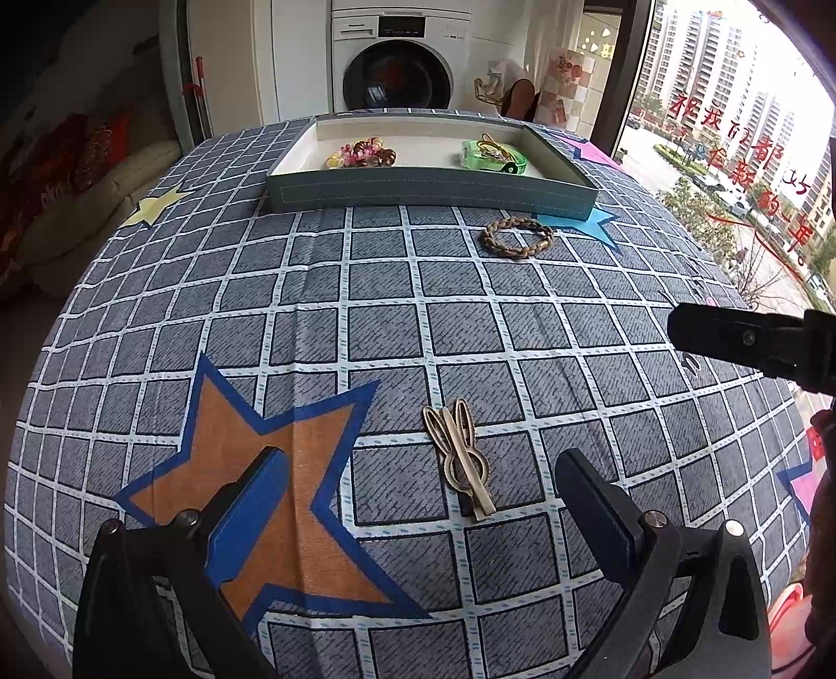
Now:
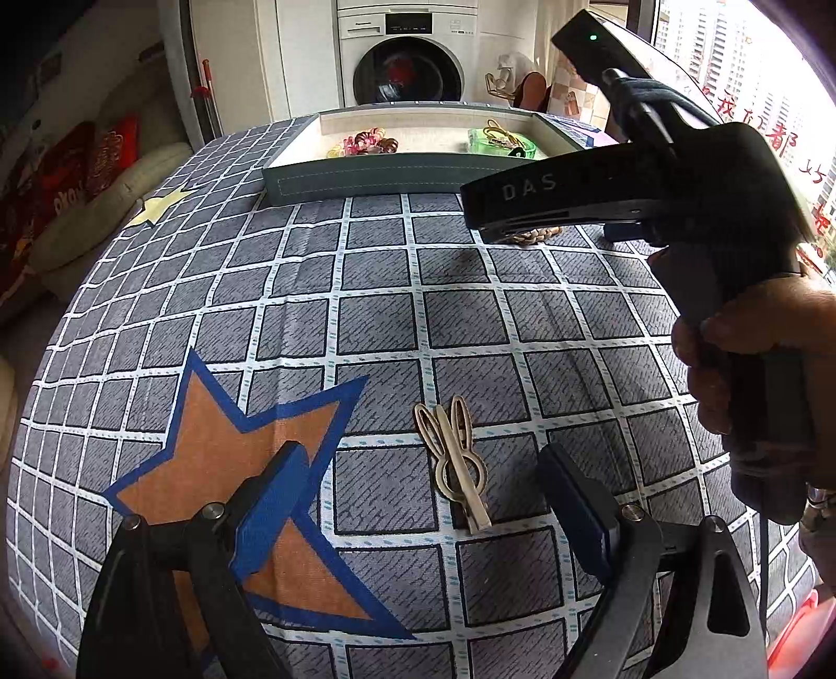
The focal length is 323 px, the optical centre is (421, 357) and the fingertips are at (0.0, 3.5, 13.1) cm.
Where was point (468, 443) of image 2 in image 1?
[472, 441]
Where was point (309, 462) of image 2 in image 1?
[328, 460]
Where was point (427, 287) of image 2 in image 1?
[429, 298]
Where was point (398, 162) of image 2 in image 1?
[398, 175]
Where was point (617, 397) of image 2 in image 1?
[600, 399]
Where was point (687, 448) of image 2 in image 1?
[664, 445]
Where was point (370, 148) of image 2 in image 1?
[368, 158]
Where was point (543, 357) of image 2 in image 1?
[534, 364]
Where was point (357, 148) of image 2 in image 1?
[356, 158]
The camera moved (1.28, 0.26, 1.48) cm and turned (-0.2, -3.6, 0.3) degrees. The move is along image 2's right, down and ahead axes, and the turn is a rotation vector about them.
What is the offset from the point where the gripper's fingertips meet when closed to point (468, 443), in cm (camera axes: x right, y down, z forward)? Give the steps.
Match in image 1: (472, 441)
Lens distortion: small
Without the rotation = (472, 441) rotated by (0.2, 3.6, -0.3) degrees = (493, 440)
Shift in x = 493 - 468 = 25 px
Pixels from centre = 493 - 421 = 72 px
Depth = (focal length * move right - pixels from centre * move ahead) / shift = (323 * 1.28 - 72 * 1.48) / 25 = (413.44 - 106.56) / 25 = 306.88 / 25 = 12.3 cm
Right of the camera ≈ 1.8 cm
Down from the camera ≈ 3.4 cm
Offset = (right, down, depth) - fingertips = (1.8, 3.4, 12.3) - (0.0, 3.5, 13.1) = (1.8, -0.1, -0.8) cm
Between the fingers? yes
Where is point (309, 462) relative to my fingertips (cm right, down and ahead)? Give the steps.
Match in image 1: (328, 460)
Lens distortion: small
Without the rotation = (328, 460) rotated by (0.2, 3.6, -0.3) degrees = (350, 458)
Shift in x = 350 - 309 = 41 px
Pixels from centre = 350 - 421 = -71 px
Depth = (focal length * move right - pixels from centre * move ahead) / shift = (323 * 1.28 - (-71) * 1.48) / 41 = (413.44 - (-105.08)) / 41 = 518.52 / 41 = 12.6 cm
Right of the camera ≈ -4.7 cm
Down from the camera ≈ 4.5 cm
Offset = (right, down, depth) - fingertips = (-4.7, 4.5, 12.6) - (0.0, 3.5, 13.1) = (-4.7, 1.0, -0.5) cm
Between the fingers? maybe
